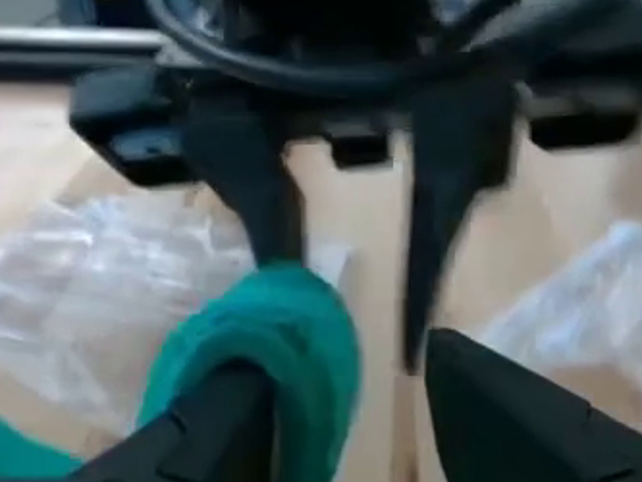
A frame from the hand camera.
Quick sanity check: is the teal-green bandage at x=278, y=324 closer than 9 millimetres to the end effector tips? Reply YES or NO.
NO.

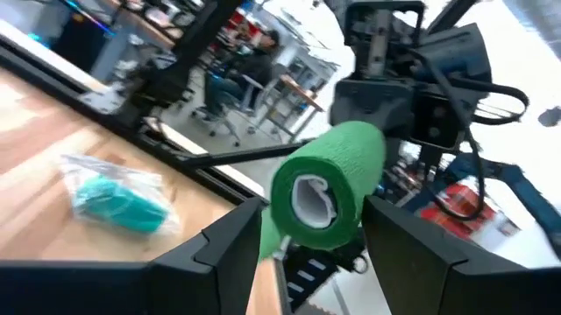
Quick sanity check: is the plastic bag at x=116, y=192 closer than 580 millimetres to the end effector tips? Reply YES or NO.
YES.

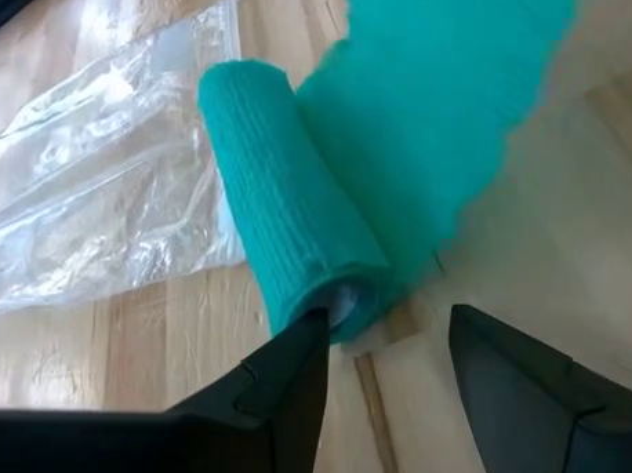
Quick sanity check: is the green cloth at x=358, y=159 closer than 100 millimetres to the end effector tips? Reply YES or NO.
YES.

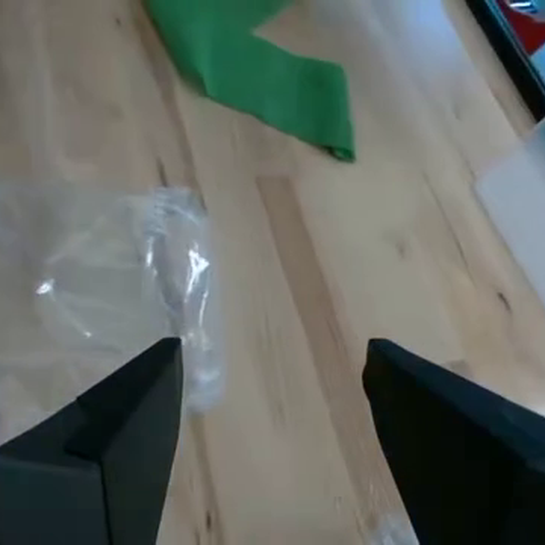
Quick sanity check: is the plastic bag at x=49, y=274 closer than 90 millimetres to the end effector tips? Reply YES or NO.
NO.

